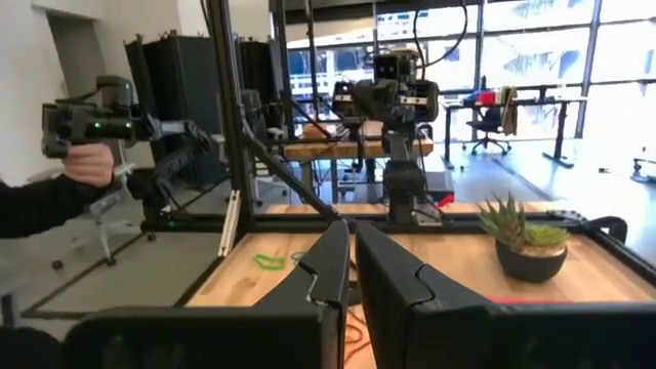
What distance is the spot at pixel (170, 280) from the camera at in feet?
~7.1ft

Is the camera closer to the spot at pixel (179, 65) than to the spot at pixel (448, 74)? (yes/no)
yes

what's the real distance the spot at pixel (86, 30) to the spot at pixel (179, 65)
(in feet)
~5.2ft

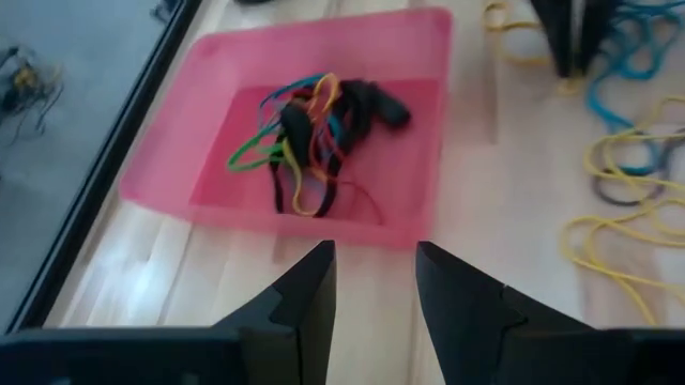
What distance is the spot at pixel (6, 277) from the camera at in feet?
~5.4ft

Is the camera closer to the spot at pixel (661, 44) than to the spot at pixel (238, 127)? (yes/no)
yes

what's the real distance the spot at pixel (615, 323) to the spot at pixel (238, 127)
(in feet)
~1.2ft

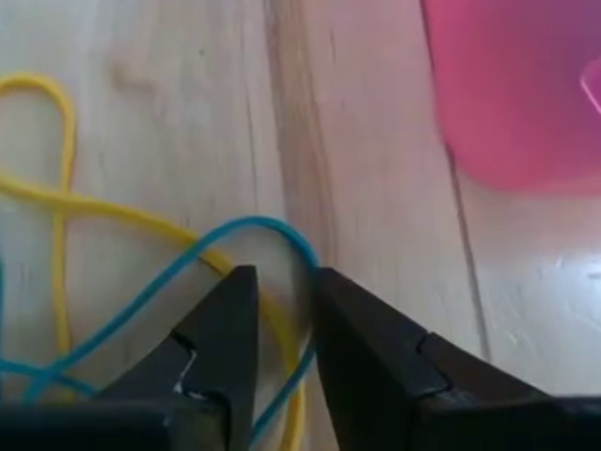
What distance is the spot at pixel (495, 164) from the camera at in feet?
~0.4ft

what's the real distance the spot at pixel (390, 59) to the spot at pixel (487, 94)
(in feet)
~0.1ft

